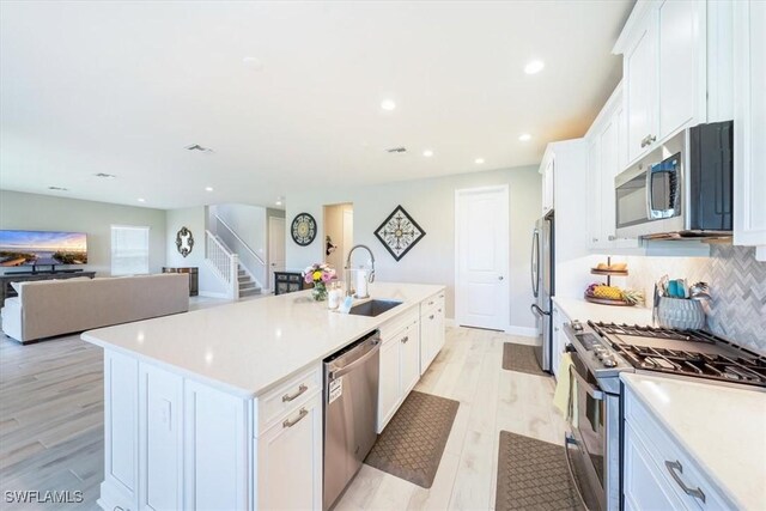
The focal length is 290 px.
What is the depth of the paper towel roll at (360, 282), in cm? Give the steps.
Edges: (361, 268), (361, 299)
True span ≈ 28.2 cm
Span in pixels = 299 − 268 = 31 px
Depth = focal length × true span / span in pixels = 290 × 28.2 / 31 = 263.8 cm
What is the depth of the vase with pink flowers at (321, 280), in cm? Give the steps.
Edges: (319, 263), (319, 301)
True span ≈ 32.4 cm
Span in pixels = 301 − 263 = 38 px
Depth = focal length × true span / span in pixels = 290 × 32.4 / 38 = 247.3 cm
